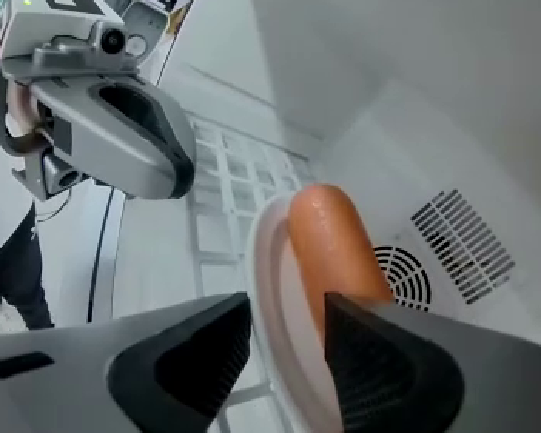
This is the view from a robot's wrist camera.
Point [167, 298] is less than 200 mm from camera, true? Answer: No.
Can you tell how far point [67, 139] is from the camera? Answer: Close to 98 mm.
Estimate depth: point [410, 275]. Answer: The camera is 191 mm from point [410, 275].
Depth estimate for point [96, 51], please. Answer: Approximately 114 mm.
